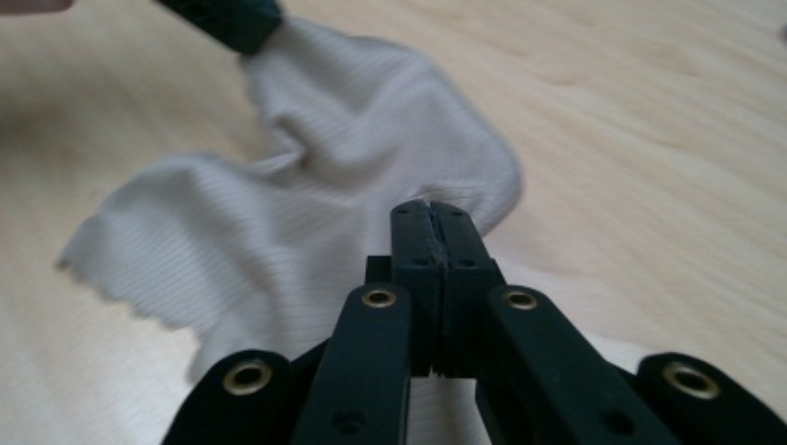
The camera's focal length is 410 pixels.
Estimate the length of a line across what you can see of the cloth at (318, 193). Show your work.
Real span ≈ 14.9 cm
Endpoints: (187, 325), (440, 72)
Apparent span = √((440 - 187)² + (325 - 72)²) = 358 px
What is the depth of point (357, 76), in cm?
17.5
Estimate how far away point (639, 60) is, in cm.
23.9
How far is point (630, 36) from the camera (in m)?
0.251
